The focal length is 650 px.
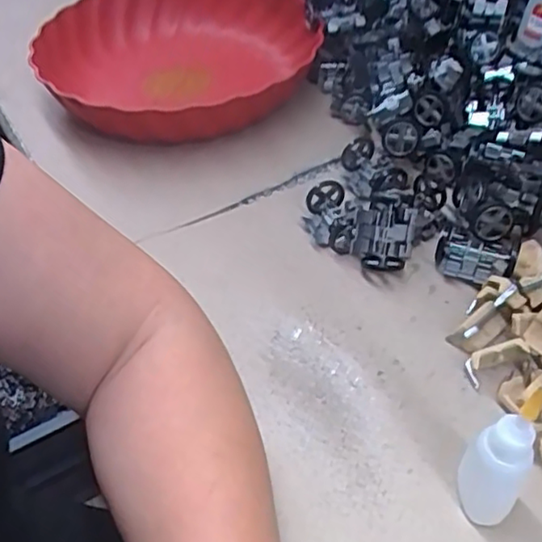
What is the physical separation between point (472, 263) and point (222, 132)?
251 millimetres

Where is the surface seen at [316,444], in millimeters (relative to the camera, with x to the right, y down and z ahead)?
(24, 93, 343)

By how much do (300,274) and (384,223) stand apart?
64 mm

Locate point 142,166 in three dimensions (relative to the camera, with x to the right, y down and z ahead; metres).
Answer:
(-0.107, -0.086, 0.538)

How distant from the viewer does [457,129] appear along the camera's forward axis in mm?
516

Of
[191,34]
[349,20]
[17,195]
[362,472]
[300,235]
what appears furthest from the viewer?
[191,34]

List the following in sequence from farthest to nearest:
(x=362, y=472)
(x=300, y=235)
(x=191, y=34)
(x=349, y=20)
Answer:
(x=191, y=34)
(x=349, y=20)
(x=300, y=235)
(x=362, y=472)

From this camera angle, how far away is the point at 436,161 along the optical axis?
49.7 cm

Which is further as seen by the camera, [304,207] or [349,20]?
[349,20]

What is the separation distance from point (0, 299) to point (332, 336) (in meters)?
0.195

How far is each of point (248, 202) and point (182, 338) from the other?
0.205m

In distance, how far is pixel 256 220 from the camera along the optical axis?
480mm

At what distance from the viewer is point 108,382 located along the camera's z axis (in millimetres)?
300

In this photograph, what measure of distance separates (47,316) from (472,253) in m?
0.274

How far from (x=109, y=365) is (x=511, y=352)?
0.724 ft

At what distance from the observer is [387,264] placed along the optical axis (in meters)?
0.432

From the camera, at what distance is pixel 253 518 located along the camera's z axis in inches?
10.64

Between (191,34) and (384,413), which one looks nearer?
(384,413)

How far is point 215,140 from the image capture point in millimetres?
564

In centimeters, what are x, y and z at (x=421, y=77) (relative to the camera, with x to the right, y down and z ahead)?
(12.8, -16.4, 56.4)

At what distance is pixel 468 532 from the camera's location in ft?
1.005

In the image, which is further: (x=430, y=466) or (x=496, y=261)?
(x=496, y=261)

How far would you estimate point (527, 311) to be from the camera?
38.2 cm
